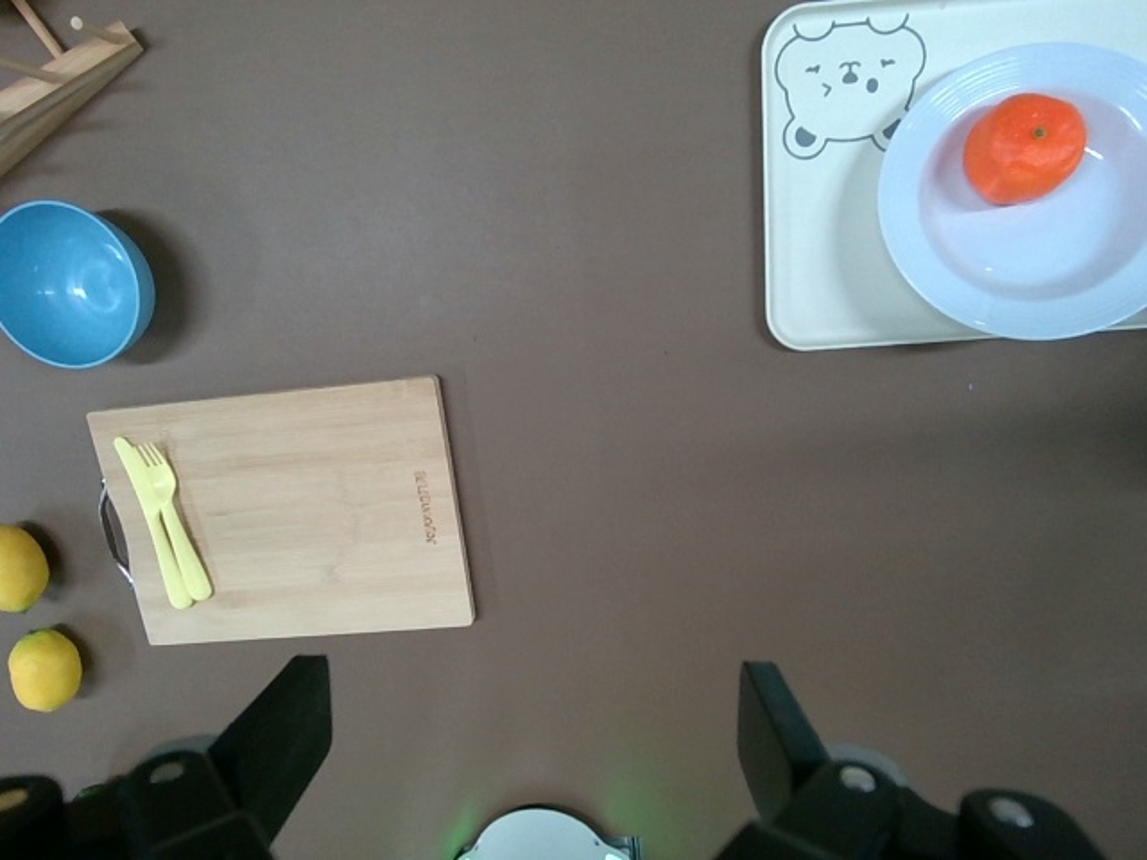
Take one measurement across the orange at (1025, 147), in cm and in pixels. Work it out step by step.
Physical span ~ 7.3 cm
Edges: (998, 106), (1052, 188)
Span in the image = sqrt((1052 - 998)**2 + (188 - 106)**2) = 98 px
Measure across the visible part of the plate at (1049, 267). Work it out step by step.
Physical span ~ 22.3 cm
Edges: (1012, 49), (1012, 337)
Span in the image = 337 - 49 = 288 px
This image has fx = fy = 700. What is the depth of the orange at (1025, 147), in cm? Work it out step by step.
Distance from the camera = focal length * physical span / span in the image = 700 * 7.3 / 98 = 52.1 cm
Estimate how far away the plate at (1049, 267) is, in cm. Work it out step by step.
Distance from the camera = focal length * physical span / span in the image = 700 * 22.3 / 288 = 54.2 cm
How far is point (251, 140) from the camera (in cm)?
58.1
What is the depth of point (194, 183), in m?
0.592
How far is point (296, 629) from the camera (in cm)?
67.1
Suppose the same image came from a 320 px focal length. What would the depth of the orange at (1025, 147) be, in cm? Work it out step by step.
Distance from the camera = focal length * physical span / span in the image = 320 * 7.3 / 98 = 23.8 cm
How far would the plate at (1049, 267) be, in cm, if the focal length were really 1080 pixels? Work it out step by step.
Distance from the camera = focal length * physical span / span in the image = 1080 * 22.3 / 288 = 83.6 cm
